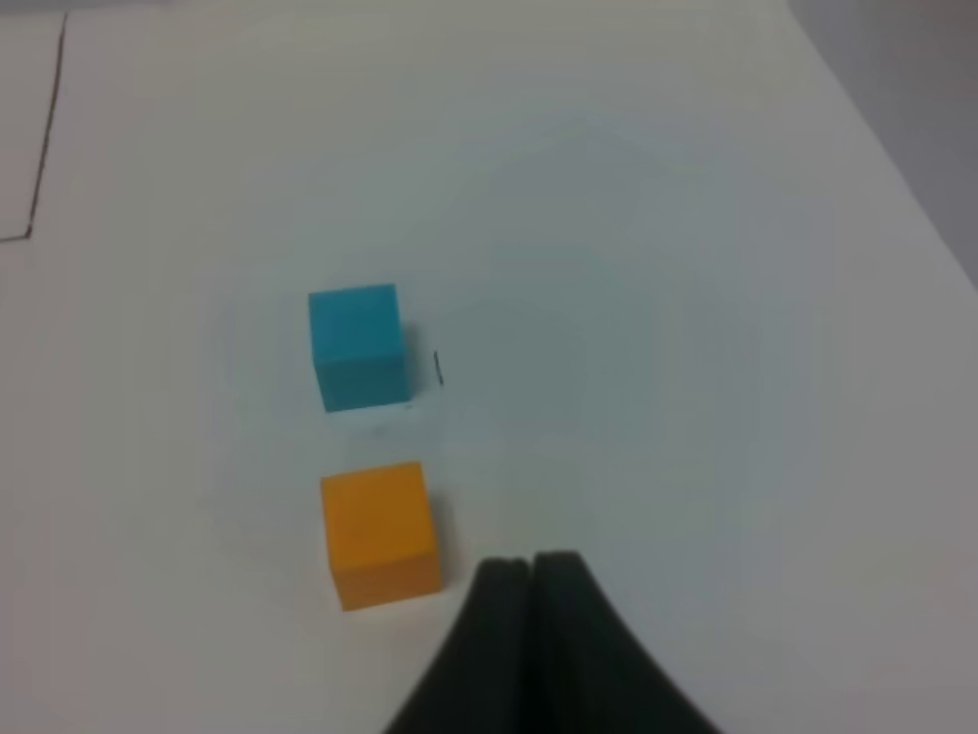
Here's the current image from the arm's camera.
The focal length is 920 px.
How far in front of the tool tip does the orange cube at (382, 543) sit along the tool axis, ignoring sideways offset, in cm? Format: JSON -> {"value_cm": 19.7}
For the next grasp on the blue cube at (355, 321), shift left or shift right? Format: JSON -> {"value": "left"}
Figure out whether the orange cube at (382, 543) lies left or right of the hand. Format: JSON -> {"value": "left"}
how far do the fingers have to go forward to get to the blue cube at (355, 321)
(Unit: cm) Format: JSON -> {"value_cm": 29.0}
